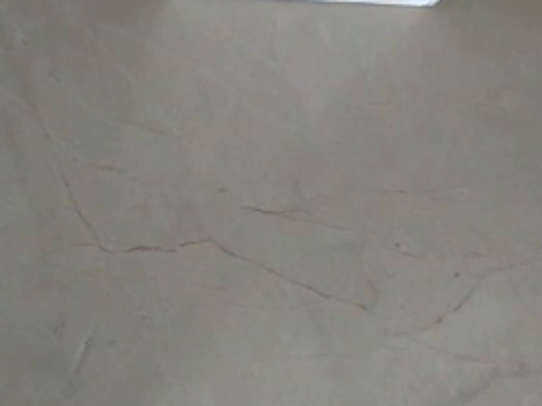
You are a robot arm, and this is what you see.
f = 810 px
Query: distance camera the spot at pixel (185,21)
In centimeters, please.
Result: 28.9 centimeters
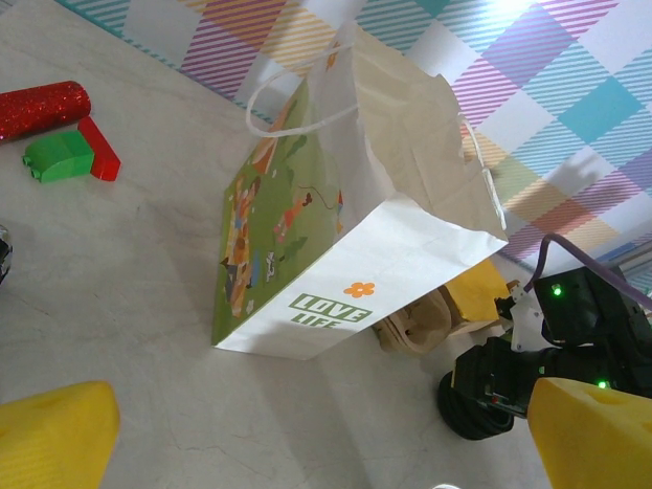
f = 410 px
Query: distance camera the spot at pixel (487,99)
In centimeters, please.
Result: 63.4 centimeters
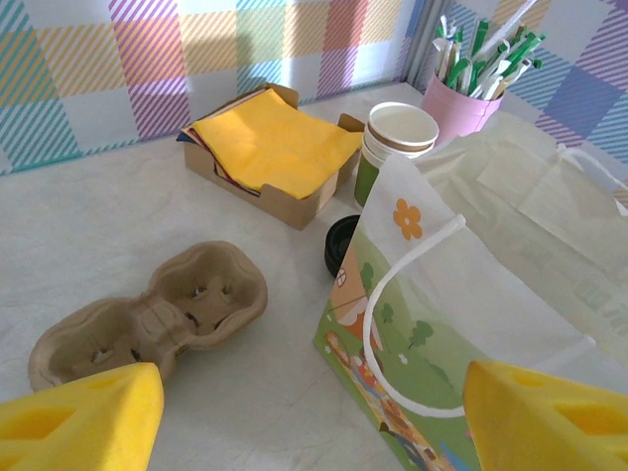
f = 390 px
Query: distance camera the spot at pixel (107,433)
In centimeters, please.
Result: 7.0 centimeters
